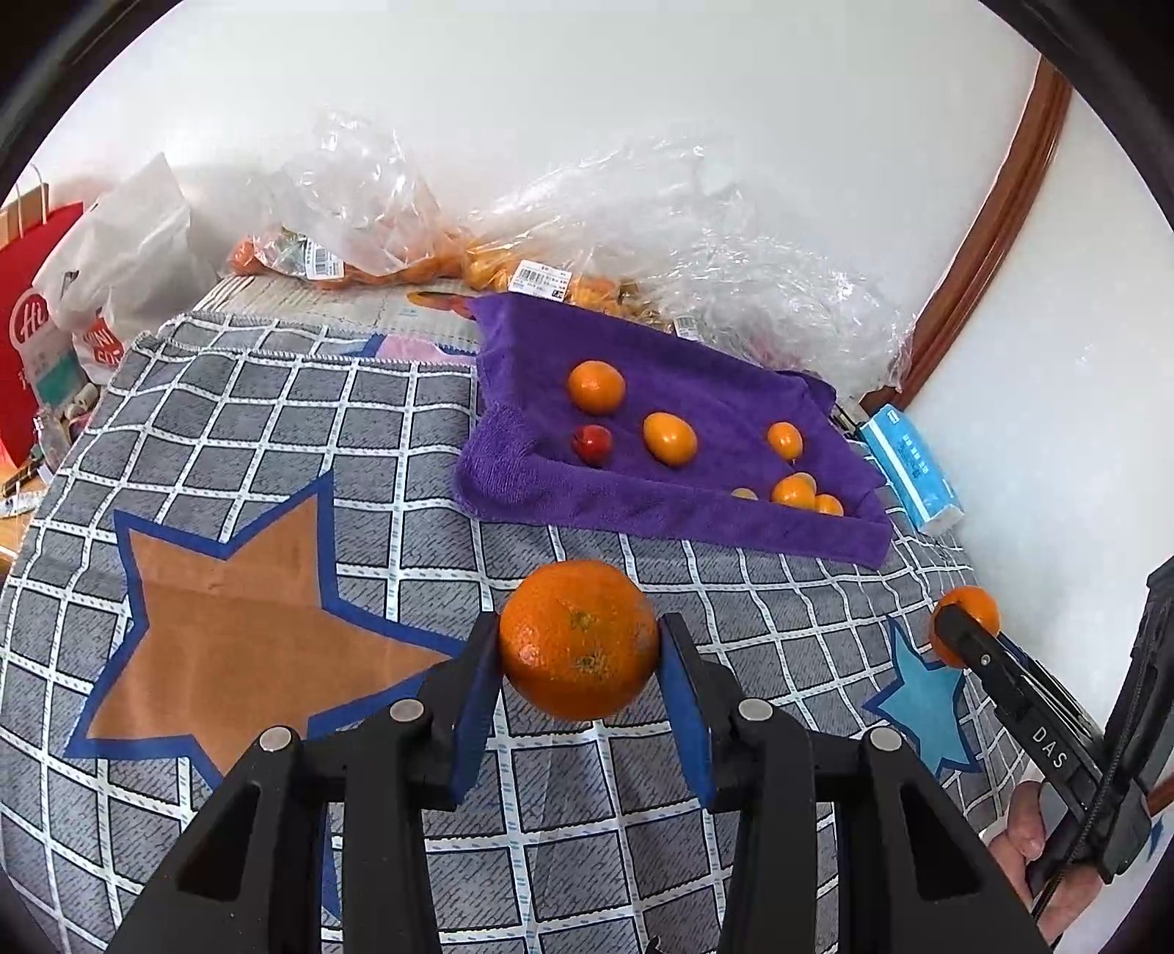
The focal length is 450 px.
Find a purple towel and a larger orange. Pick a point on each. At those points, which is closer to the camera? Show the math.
Purple towel: pixel (519, 472), depth ~ 21.0 cm
Larger orange: pixel (577, 634), depth ~ 9.7 cm
Depths: 9.7 < 21.0
Closer: larger orange
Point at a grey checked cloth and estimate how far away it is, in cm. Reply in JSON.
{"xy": [580, 842], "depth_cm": 13.5}
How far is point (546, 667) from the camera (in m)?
0.096
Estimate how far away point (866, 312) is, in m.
0.375
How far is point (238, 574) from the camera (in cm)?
15.3
